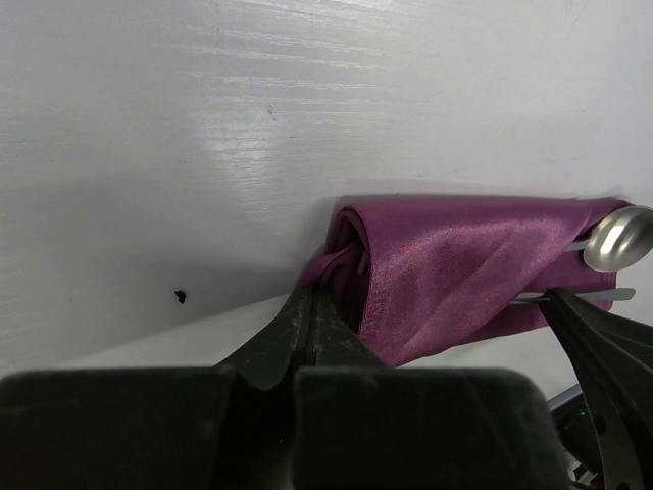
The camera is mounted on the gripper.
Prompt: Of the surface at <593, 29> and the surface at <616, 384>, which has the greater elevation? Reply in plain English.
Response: Of the surface at <593, 29> and the surface at <616, 384>, the surface at <616, 384> is higher.

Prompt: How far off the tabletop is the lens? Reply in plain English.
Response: The lens's height over the tabletop is 4.1 inches.

